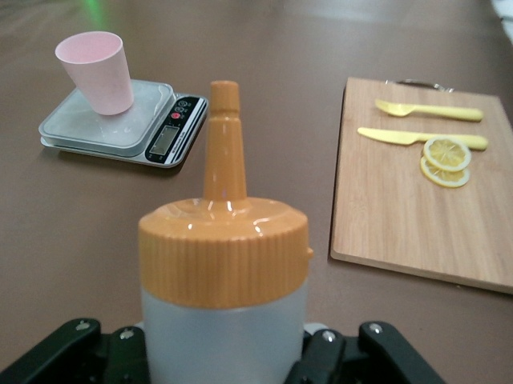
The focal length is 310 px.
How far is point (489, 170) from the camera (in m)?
0.39
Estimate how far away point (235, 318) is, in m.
0.08
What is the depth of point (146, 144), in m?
0.41
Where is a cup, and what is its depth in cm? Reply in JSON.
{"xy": [94, 72], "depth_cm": 35.7}
